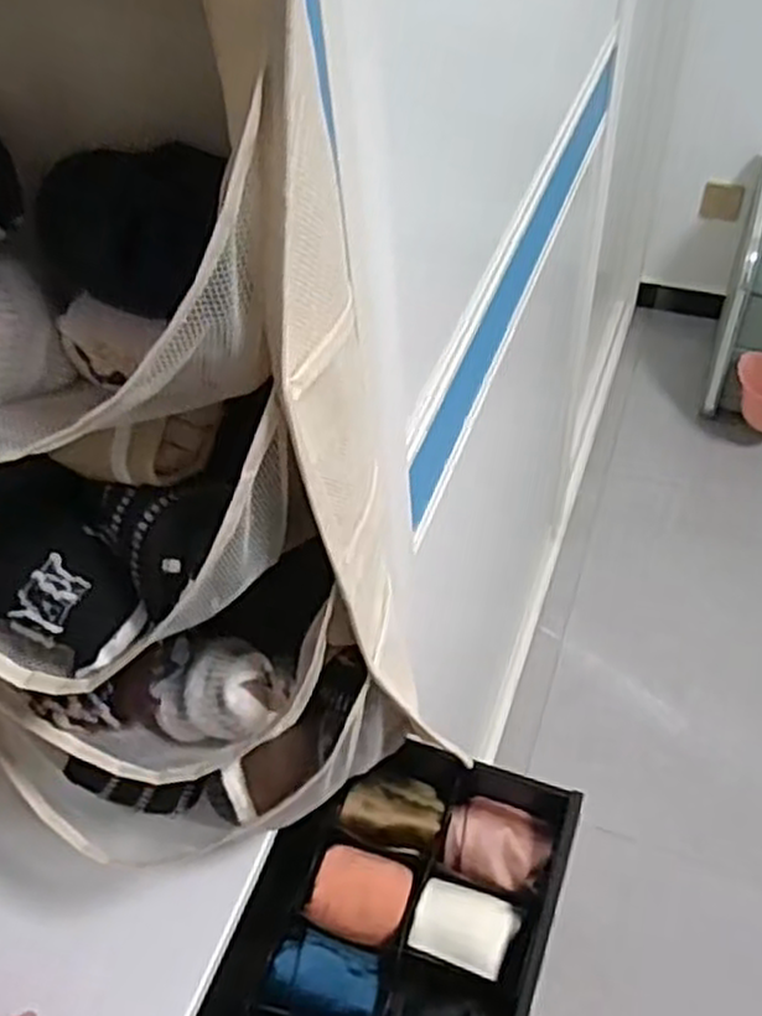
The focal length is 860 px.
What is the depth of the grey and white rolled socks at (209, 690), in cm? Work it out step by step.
Edges: (150, 688), (284, 688)
Physical size ≈ 7.0 cm
Apparent size = 284 - 150 = 134 px
Depth = focal length · physical size / apparent size = 860 · 7.0 / 134 = 44.9 cm
